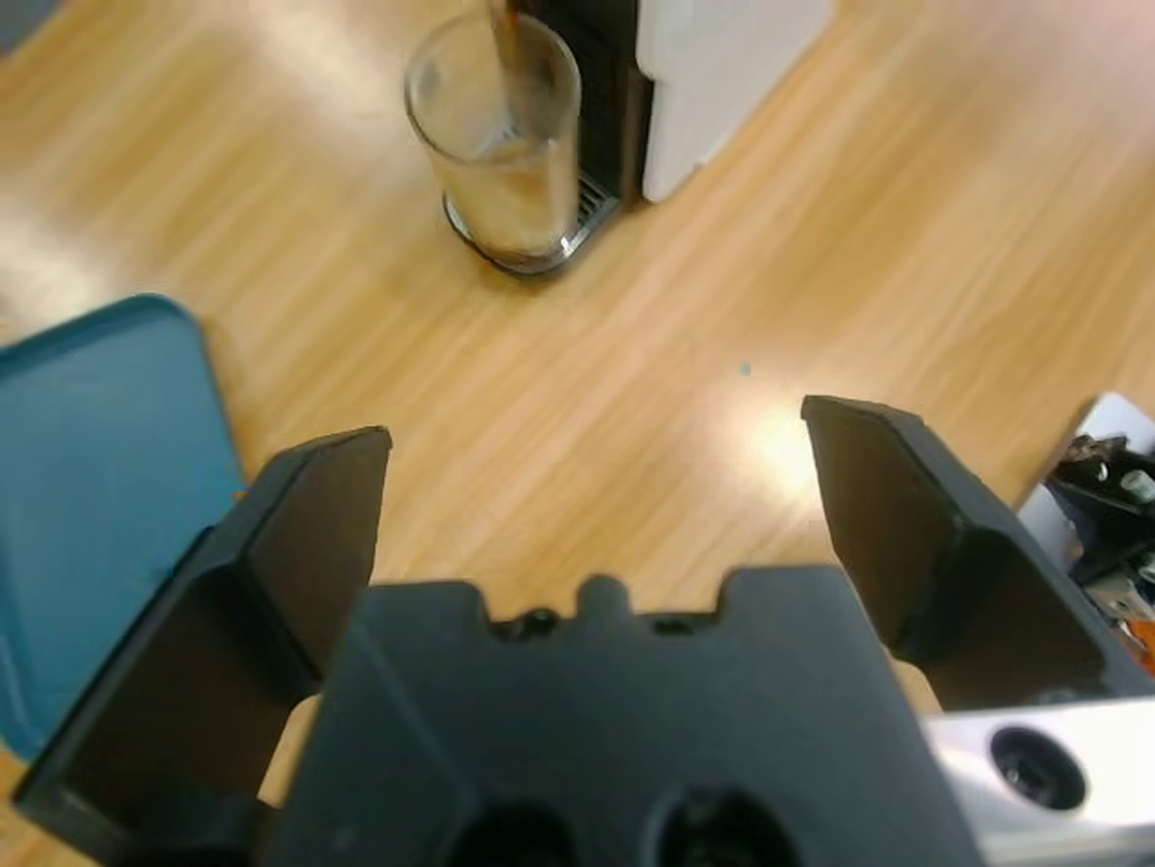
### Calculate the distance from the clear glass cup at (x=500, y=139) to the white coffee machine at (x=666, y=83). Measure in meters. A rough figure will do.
0.11

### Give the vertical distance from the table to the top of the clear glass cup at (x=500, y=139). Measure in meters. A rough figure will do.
0.10

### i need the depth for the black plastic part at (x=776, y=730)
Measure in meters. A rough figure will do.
0.05

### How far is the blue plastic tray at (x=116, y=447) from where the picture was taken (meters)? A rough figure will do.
0.31

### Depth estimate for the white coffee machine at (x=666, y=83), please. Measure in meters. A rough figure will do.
0.23

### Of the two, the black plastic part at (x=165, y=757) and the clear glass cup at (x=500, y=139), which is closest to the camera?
black plastic part

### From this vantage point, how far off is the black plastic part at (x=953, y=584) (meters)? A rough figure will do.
0.08

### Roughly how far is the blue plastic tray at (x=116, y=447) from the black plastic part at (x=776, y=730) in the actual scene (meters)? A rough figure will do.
0.39

